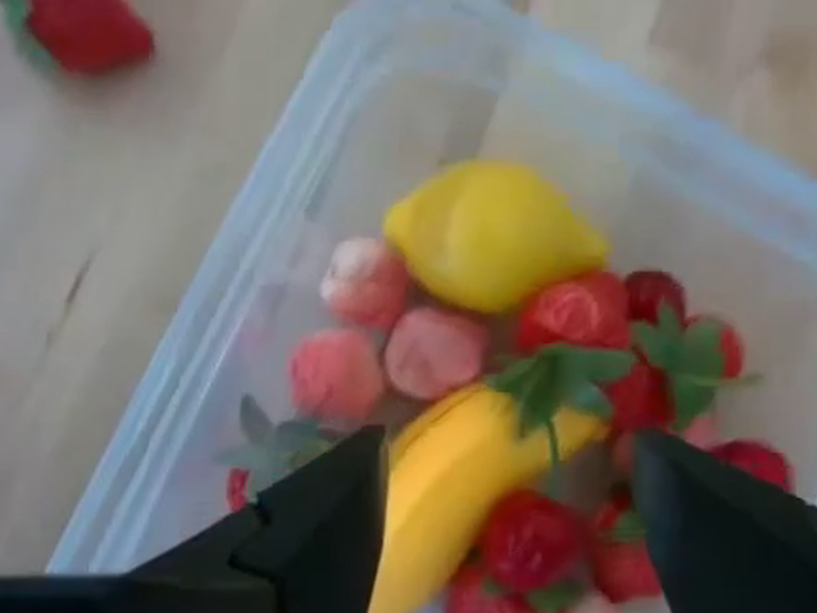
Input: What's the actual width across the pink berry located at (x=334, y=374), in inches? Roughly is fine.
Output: 1 inch
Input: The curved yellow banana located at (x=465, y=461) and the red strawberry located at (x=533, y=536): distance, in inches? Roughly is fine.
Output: 1 inch
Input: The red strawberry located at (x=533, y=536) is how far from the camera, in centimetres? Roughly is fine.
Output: 16 centimetres
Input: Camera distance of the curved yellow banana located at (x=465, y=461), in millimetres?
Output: 161 millimetres
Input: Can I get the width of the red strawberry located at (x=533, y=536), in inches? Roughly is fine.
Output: 1 inch
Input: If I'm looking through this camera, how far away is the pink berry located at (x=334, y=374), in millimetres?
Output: 167 millimetres
